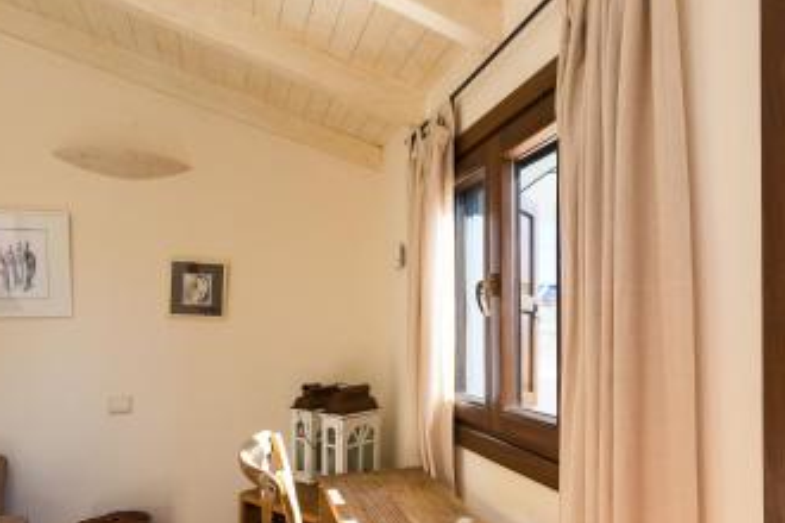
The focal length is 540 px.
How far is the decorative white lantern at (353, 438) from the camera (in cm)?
250.2
